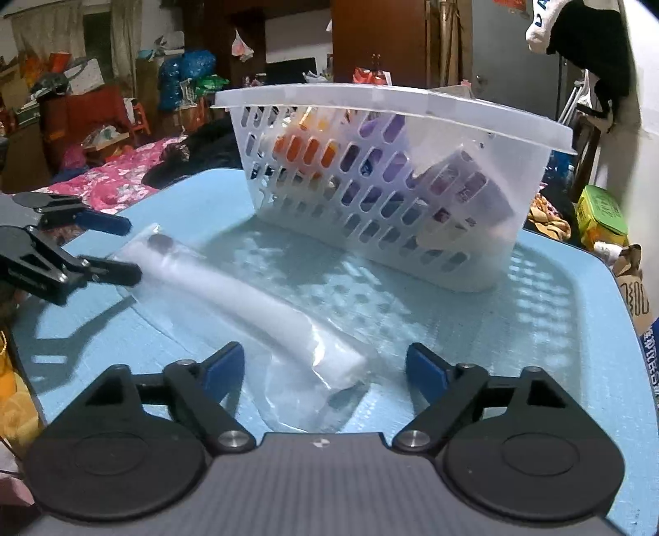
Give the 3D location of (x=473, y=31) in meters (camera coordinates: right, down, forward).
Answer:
(1.154, -1.914, 1.642)

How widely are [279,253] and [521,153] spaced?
0.629 ft

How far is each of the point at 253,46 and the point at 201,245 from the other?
339.2 cm

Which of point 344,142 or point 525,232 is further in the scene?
point 525,232

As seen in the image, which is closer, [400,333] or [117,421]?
[117,421]

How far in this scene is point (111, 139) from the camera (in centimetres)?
210.0

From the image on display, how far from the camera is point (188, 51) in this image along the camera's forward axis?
2.495m

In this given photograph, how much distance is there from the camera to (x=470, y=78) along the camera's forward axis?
1.908 m

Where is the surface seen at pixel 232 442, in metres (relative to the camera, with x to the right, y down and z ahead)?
(-0.019, 0.034, 0.053)

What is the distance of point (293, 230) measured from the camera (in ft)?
0.899

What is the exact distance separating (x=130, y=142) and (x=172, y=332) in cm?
311.5

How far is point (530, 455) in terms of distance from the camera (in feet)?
0.133

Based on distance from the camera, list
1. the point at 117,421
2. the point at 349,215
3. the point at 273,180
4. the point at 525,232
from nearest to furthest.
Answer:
the point at 117,421
the point at 349,215
the point at 273,180
the point at 525,232

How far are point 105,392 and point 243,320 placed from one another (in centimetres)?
11.4

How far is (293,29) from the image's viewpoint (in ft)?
7.966

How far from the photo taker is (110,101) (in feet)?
6.849

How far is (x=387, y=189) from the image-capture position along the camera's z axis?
193 millimetres

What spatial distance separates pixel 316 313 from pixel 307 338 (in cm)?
3.2

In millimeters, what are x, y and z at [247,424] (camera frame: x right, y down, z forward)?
(-38, 71, 131)

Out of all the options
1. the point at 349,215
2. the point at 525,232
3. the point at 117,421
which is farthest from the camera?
the point at 525,232

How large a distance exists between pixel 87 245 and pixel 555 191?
52.05 inches

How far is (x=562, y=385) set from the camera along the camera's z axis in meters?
0.135
